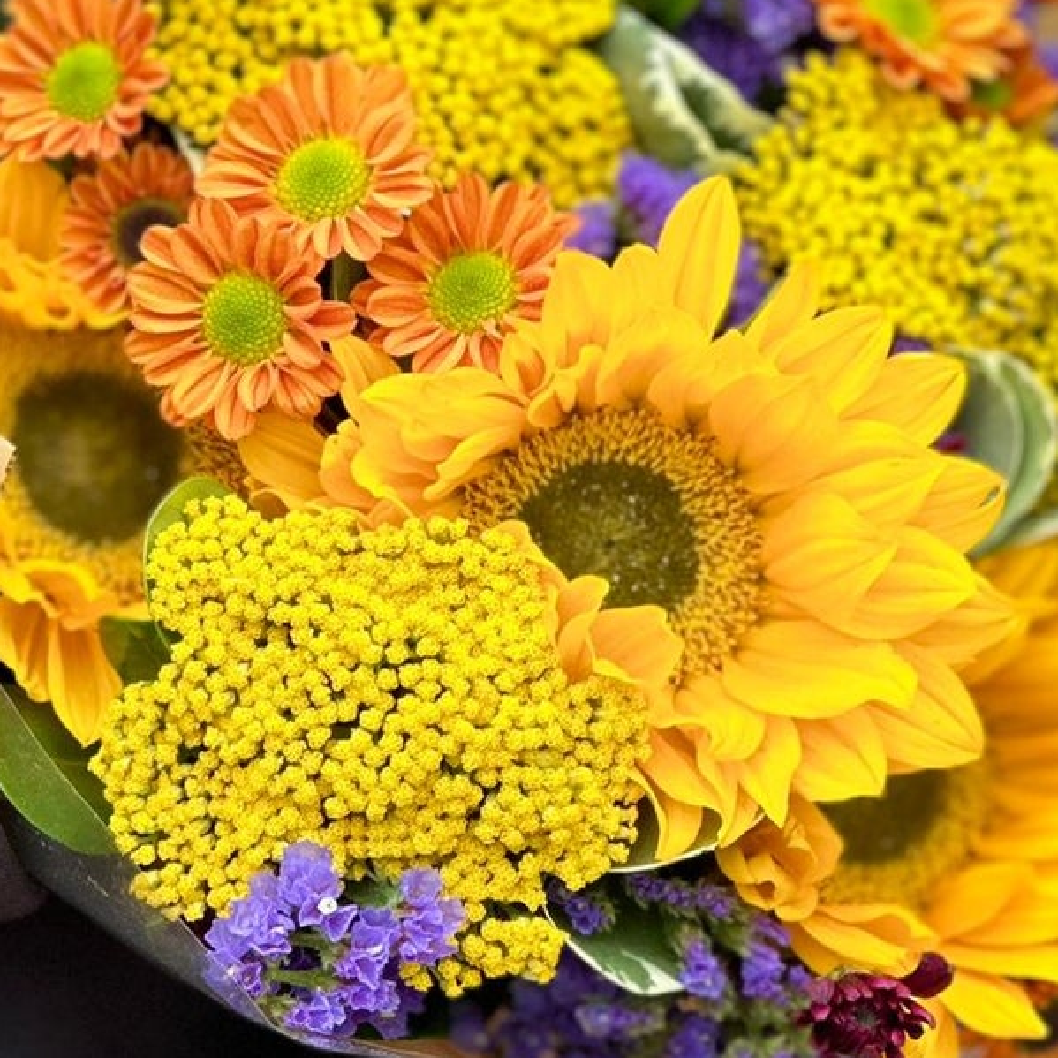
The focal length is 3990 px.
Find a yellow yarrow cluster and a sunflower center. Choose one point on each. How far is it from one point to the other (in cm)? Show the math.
Yellow yarrow cluster: at (371, 723), depth ~ 69.2 cm
Sunflower center: at (636, 521), depth ~ 73.0 cm
Offset across the image ~ 5.8 cm
Depth offset = 73.0 - 69.2 = 3.8 cm
Distance = sqrt(offset across the image**2 + depth offset**2) = sqrt(5.8**2 + 3.8**2) = 6.9 cm
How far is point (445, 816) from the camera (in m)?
0.696
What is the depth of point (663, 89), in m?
0.790
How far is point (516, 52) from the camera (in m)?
0.775
